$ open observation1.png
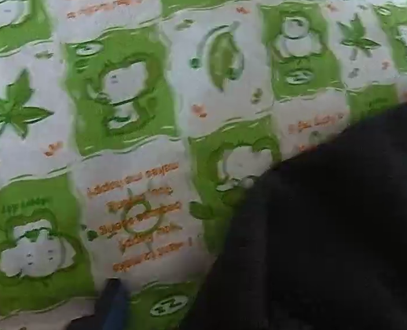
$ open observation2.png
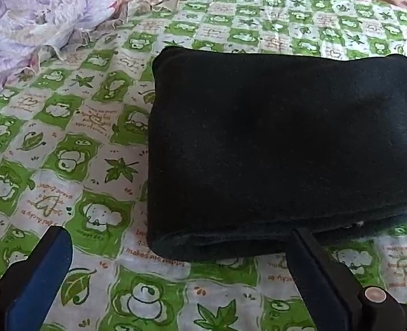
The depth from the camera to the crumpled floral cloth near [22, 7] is 11.3 in.
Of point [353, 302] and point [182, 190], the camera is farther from point [182, 190].
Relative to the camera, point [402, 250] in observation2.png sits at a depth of 7.0 in.
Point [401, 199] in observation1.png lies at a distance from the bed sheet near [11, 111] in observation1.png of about 5.8 in.
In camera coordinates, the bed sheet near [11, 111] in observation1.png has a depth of 4.2 in.
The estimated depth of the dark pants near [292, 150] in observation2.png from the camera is 6.6 in.
